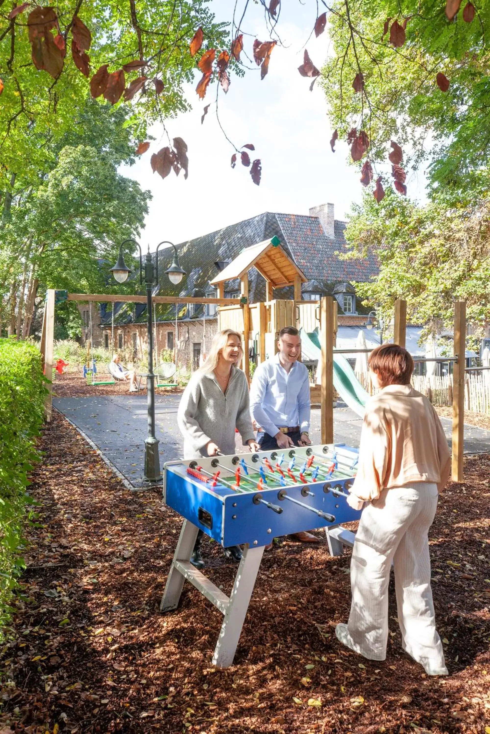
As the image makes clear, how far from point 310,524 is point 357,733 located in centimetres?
103

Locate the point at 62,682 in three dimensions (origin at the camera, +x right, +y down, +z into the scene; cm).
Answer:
(-96, 166, 278)

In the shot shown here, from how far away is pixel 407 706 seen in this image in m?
2.62

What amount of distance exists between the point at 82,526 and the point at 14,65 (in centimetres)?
644

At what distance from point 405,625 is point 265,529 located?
100 cm

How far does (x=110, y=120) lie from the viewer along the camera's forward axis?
23.3 m

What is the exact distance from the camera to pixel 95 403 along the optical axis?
14977mm

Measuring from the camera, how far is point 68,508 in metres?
5.68

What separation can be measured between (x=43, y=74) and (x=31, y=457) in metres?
7.11

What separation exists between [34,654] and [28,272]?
23275mm

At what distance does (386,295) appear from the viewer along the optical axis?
17750 millimetres

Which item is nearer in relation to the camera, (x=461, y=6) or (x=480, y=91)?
(x=461, y=6)

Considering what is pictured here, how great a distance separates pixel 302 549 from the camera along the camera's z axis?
4711 mm

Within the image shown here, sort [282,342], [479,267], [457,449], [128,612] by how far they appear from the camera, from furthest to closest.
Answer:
[479,267] → [457,449] → [282,342] → [128,612]

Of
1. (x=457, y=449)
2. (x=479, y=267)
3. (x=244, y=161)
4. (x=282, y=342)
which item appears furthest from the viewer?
(x=479, y=267)

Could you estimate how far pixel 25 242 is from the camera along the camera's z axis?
72.2 feet

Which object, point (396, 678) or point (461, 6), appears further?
point (461, 6)

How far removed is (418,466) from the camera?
112 inches

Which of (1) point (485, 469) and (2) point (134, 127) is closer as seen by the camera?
(1) point (485, 469)

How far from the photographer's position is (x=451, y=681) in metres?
2.86

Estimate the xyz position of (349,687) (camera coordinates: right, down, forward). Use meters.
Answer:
(0.55, 1.68, 2.78)

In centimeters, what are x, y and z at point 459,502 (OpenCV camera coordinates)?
(243, 154, 599)

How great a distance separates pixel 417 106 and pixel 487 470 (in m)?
5.71
